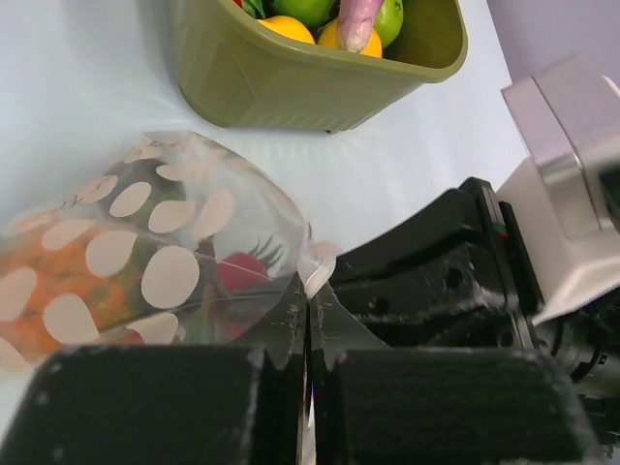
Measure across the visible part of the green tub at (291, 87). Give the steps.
Physical span ≈ 28.0 cm
Opposite edges: (173, 66), (461, 66)
Span in pixels = 461 − 173 = 288 px
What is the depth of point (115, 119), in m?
0.357
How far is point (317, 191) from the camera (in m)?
0.452
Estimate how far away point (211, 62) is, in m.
0.313
